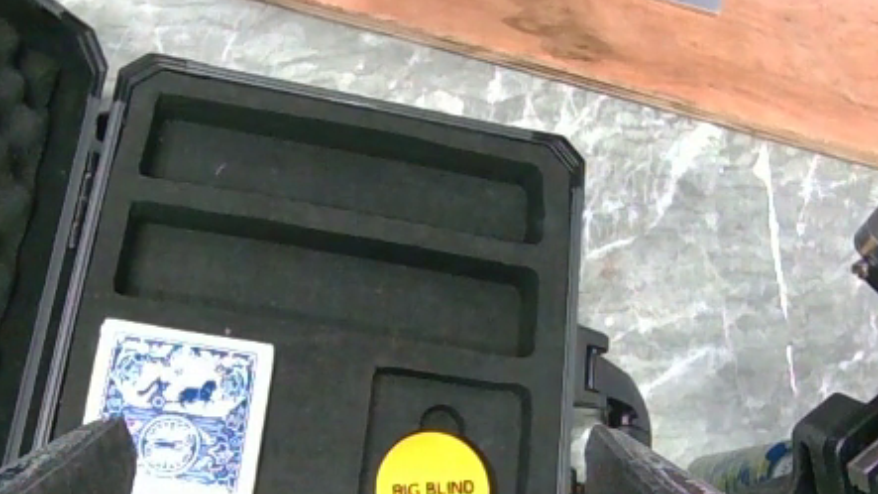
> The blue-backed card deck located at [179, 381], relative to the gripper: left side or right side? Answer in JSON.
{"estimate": "left"}
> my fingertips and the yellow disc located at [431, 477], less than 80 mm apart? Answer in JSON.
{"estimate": false}
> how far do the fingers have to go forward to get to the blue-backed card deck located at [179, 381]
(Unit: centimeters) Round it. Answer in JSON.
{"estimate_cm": 11}
